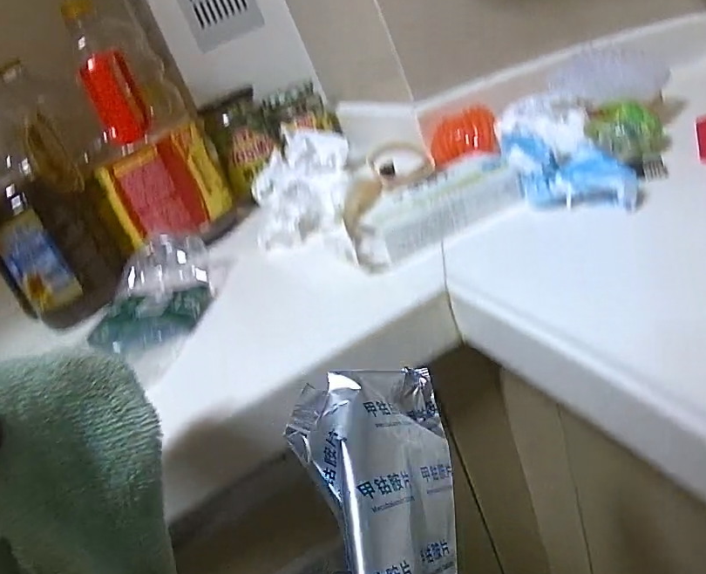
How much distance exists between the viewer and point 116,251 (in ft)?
2.121

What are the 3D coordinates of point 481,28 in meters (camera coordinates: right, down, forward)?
(0.117, -0.254, 0.586)

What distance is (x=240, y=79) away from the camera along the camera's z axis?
29.33 inches

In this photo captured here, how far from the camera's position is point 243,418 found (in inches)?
13.80

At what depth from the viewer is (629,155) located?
0.443 metres

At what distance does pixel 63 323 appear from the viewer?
0.618m

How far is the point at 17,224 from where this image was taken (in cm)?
57.1

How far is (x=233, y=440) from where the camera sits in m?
0.350

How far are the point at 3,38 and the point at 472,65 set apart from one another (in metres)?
0.601

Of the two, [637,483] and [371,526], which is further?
[637,483]

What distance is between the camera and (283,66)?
2.491 feet

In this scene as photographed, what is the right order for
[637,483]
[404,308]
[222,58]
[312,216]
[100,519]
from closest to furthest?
[100,519], [637,483], [404,308], [312,216], [222,58]

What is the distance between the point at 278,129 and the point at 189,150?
0.407ft

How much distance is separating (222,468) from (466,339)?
0.532 feet

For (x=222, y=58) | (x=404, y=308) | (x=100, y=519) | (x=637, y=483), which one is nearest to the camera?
(x=100, y=519)

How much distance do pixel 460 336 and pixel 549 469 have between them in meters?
0.127

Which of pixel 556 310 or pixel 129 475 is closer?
pixel 129 475

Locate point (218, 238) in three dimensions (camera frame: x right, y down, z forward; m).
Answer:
(-0.136, -0.052, 0.653)

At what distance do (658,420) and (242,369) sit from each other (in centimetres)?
24.3

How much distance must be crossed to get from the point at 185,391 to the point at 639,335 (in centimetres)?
26.7

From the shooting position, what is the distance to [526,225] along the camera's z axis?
420 millimetres

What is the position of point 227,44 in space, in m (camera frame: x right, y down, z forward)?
(-0.147, -0.293, 0.727)

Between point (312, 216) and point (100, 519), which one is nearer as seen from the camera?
point (100, 519)
